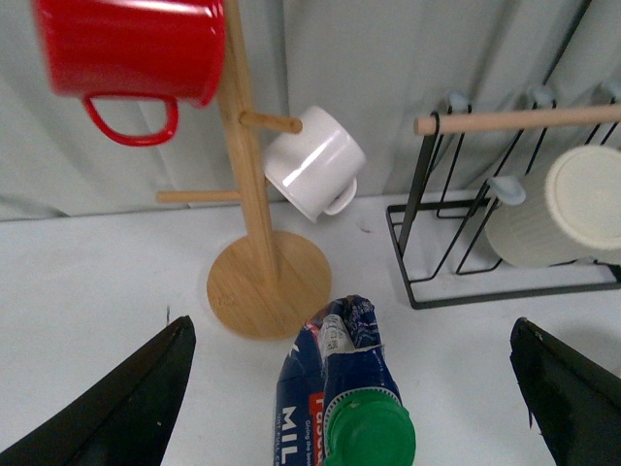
Q: The distance from the gripper fingertips to the green cap at pixel (369, 437) is what?
A: 5.1cm
